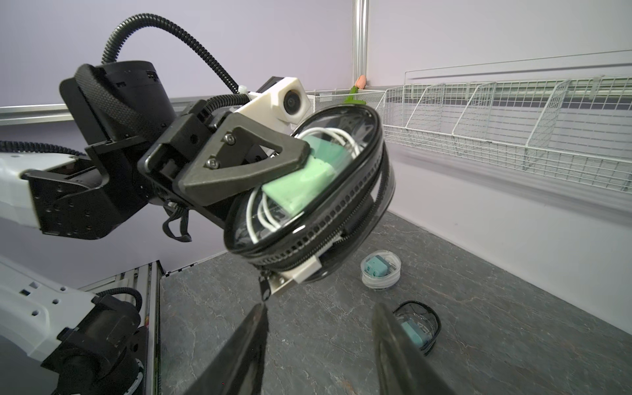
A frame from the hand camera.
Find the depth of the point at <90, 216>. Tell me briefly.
It's about 179 mm away.

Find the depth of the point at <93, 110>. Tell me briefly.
It's about 155 mm away.

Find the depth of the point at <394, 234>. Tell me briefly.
It's about 685 mm away.

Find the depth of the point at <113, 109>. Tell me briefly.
It's about 156 mm away.

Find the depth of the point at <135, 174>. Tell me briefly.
It's about 184 mm away.

